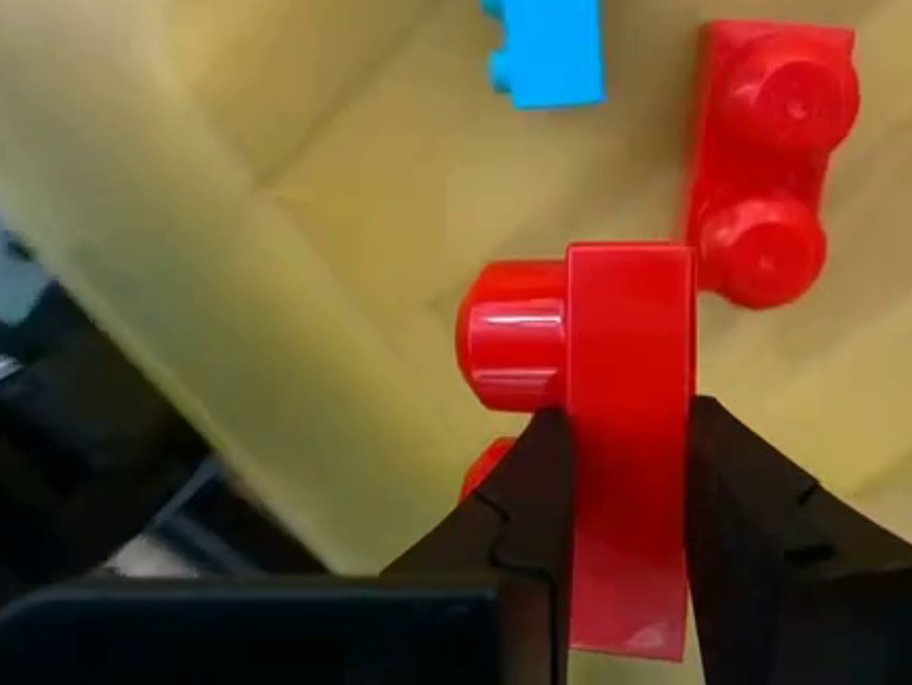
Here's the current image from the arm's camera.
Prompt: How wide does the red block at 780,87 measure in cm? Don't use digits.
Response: three centimetres

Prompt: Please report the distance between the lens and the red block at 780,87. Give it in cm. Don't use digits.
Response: fourteen centimetres

